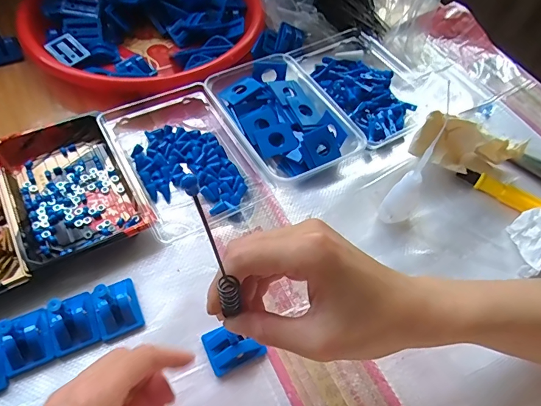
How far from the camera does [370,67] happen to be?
51.2 cm

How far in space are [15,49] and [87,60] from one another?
96 millimetres

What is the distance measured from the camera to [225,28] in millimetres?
529

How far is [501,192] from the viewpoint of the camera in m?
0.412

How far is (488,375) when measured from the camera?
32.0cm

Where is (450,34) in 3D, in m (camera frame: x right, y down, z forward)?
(0.263, -0.246, 0.586)

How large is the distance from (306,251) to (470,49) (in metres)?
0.501

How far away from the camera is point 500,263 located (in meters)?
0.375

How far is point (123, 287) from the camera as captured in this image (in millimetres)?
337

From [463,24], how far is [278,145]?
367mm

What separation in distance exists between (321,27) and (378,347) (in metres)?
0.434

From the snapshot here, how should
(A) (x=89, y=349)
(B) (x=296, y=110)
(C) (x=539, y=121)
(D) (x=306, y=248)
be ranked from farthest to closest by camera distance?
(C) (x=539, y=121) → (B) (x=296, y=110) → (A) (x=89, y=349) → (D) (x=306, y=248)

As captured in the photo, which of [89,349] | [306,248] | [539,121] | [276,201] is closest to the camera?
[306,248]

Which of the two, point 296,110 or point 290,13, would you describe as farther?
point 290,13

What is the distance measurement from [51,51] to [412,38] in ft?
1.526

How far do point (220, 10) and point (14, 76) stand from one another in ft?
0.891

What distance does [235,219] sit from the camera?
38.9 centimetres

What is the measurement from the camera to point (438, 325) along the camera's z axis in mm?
235

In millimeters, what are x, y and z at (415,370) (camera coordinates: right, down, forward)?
(115, 133, 319)

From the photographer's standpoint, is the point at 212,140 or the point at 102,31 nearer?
the point at 212,140

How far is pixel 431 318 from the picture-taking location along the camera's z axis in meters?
0.234

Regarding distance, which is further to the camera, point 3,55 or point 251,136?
point 3,55

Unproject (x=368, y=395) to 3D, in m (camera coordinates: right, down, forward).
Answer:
(0.075, 0.147, 0.306)
